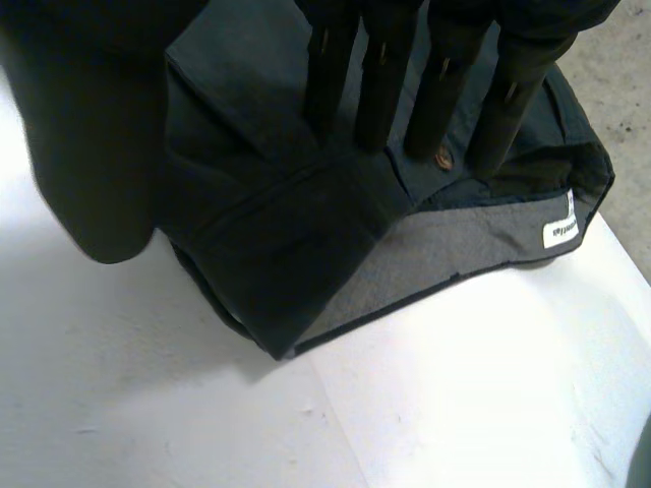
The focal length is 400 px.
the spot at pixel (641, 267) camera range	514 millimetres
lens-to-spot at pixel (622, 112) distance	501 millimetres
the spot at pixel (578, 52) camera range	521 millimetres
